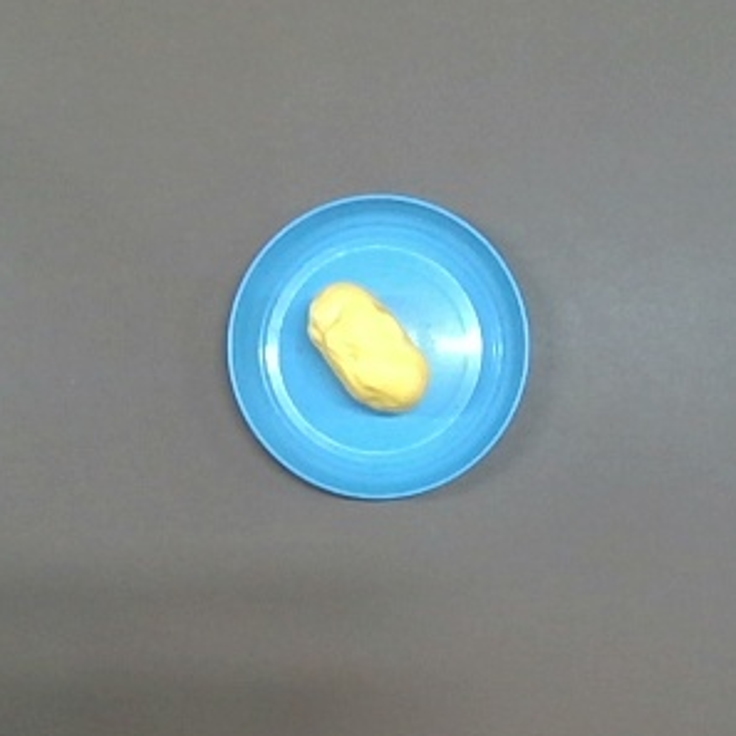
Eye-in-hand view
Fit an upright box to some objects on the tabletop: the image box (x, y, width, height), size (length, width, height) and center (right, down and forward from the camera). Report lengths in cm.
blue plate: [228, 196, 302, 302]; [19.3, 19.1, 1.9]; [0.7, -1.2, 64.8] cm

